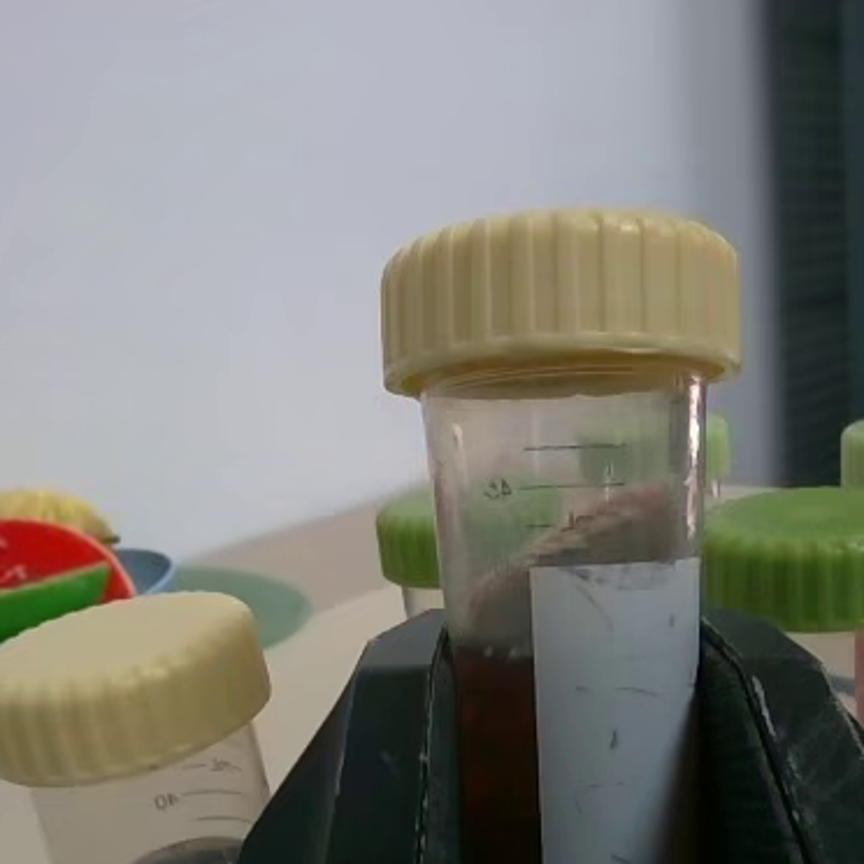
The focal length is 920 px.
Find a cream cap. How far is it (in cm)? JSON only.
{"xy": [558, 296], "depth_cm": 7.2}
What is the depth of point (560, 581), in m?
0.077
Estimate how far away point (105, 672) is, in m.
0.100
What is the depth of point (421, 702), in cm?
7.5
